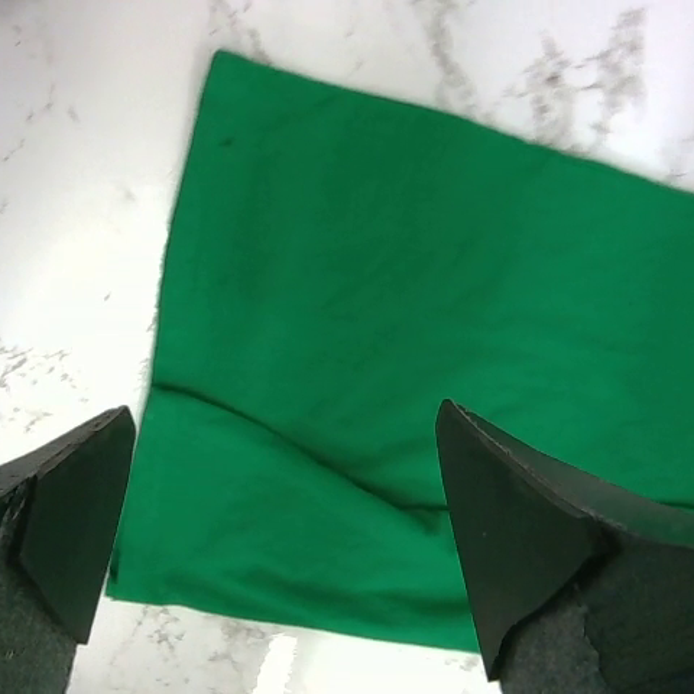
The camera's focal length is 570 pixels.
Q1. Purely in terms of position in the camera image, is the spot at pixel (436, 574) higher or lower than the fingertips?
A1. lower

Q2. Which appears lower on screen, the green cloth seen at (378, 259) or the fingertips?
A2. the fingertips

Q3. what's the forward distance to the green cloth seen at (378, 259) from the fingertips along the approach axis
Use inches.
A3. ~6.1 inches

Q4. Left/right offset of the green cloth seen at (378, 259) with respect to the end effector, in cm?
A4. right: 5.1 centimetres

